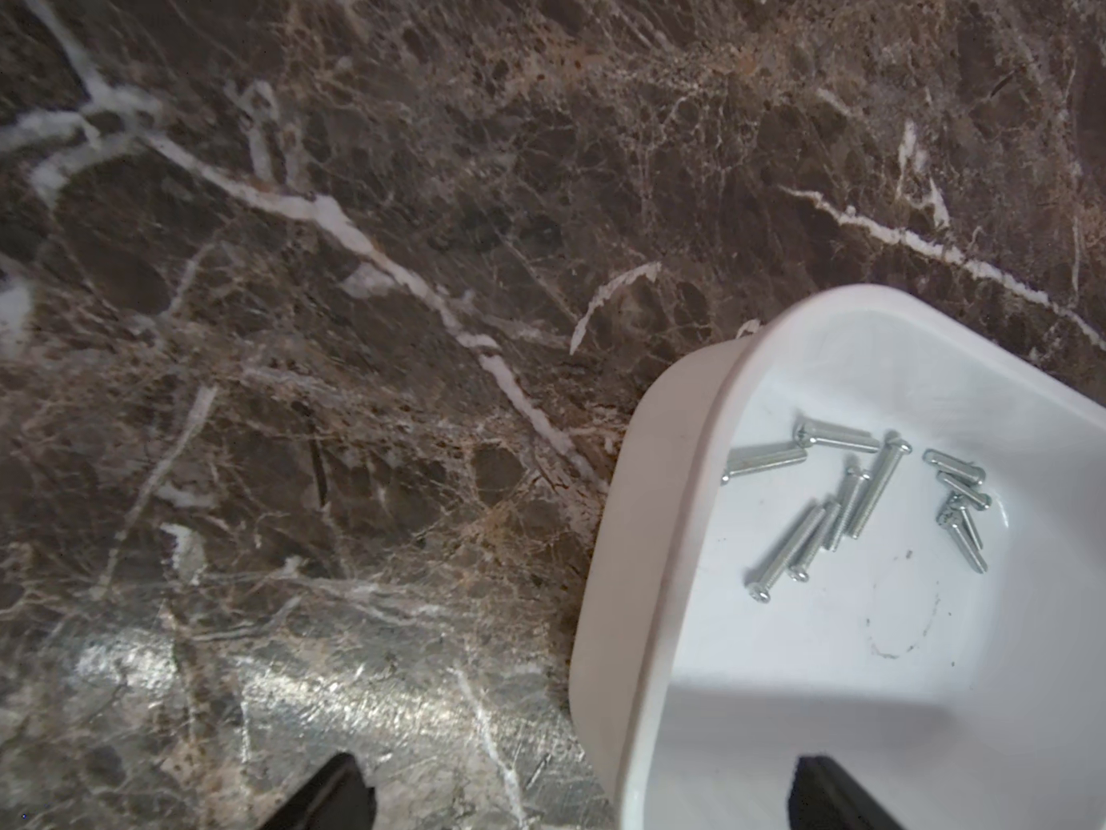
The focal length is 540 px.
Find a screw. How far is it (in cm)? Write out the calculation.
Position in the image: (793, 542)
Endpoints: (754, 598), (815, 504)
Size in pixels = √((815 − 754)² + (598 − 504)²) = 112 px
True size ≈ 4.3 cm
Depth = focal length × true size / size in pixels = 540 × 4.3 / 112 = 20.7 cm
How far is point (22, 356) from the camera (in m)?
0.12
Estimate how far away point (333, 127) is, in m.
0.14
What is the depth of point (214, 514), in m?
0.14
